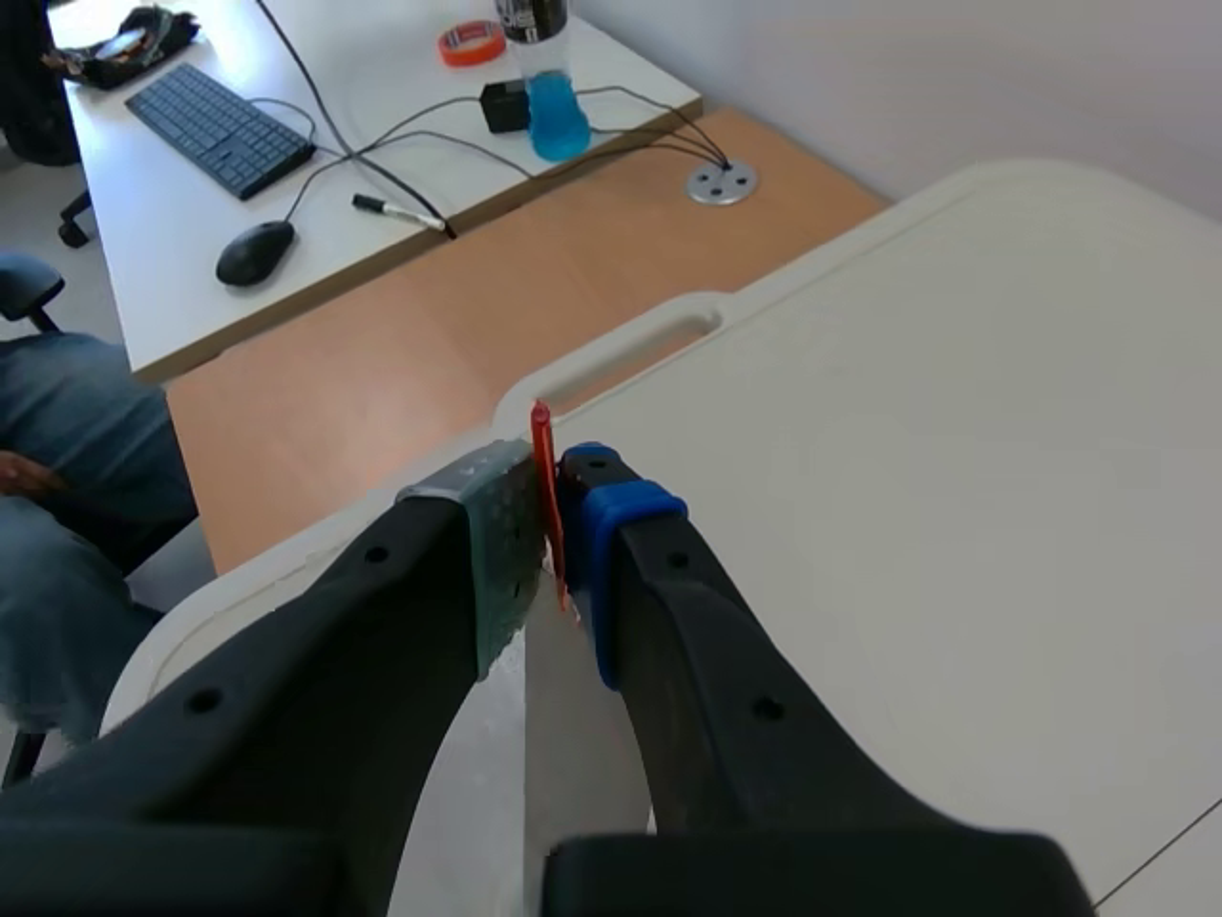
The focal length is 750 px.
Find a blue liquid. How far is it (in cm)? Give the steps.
Position in the image: (558, 119)
Opposite edges: (532, 123), (579, 107)
Size in the image = √((579 - 532)² + (123 - 107)²) = 50 px
Real size ≈ 5.5 cm
Distance from the camera = focal length × real size / size in the image = 750 × 5.5 / 50 = 82.5 cm
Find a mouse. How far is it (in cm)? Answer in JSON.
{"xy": [252, 256], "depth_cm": 79.2}
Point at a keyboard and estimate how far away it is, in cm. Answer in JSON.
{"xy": [235, 142], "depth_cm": 96.1}
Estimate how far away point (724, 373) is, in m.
0.35
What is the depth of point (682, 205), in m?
0.78
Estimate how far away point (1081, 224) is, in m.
0.37
